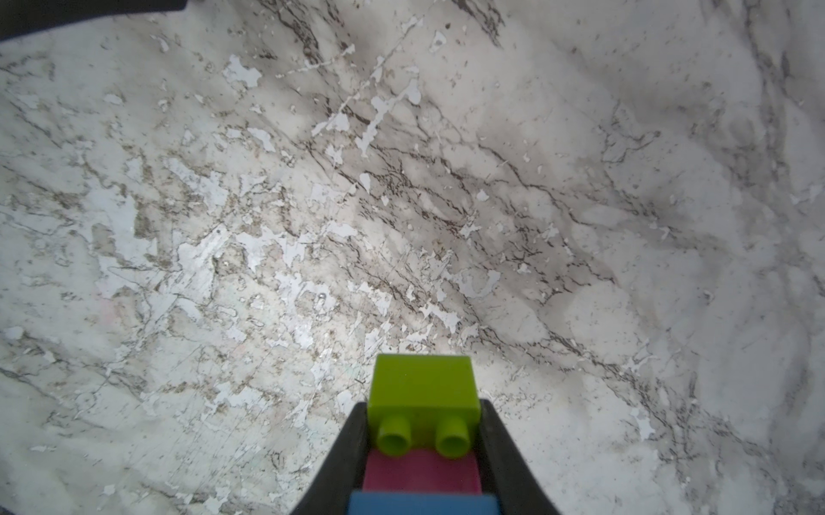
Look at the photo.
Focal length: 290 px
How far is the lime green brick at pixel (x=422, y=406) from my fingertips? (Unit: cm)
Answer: From the fingertips, the distance to the lime green brick at pixel (x=422, y=406) comes to 2.1 cm.
